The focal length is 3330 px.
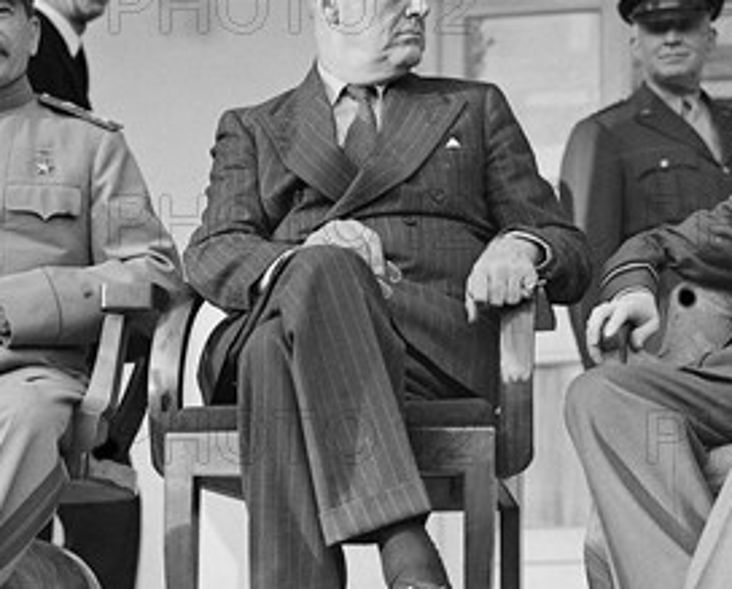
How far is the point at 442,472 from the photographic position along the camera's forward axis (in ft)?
18.7

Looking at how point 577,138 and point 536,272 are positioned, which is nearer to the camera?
point 536,272

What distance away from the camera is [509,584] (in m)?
5.97

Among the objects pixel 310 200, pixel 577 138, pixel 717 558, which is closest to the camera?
pixel 717 558

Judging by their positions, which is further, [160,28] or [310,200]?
[160,28]

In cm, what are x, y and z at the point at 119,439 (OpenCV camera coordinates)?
(-47, 28, 633)

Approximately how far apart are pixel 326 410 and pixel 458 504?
1.65ft

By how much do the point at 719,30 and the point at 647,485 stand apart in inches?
137

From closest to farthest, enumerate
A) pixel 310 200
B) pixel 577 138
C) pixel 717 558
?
pixel 717 558
pixel 310 200
pixel 577 138

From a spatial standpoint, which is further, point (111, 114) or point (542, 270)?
point (111, 114)

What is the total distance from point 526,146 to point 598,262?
1223mm

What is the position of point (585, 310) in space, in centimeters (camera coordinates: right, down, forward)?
(51, 4, 776)

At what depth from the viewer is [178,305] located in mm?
6094

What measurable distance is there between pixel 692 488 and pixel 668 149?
7.01ft

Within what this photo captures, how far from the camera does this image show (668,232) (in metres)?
5.96

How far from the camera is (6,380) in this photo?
19.7 ft

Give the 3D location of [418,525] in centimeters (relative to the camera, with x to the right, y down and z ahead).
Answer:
(8, 37, 538)

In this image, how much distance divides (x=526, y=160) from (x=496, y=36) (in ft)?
9.28

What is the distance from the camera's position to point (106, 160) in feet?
20.9

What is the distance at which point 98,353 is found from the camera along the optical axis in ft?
19.9

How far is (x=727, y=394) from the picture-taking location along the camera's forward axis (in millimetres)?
5589

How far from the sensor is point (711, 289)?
606cm

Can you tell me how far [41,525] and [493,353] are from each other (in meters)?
0.86
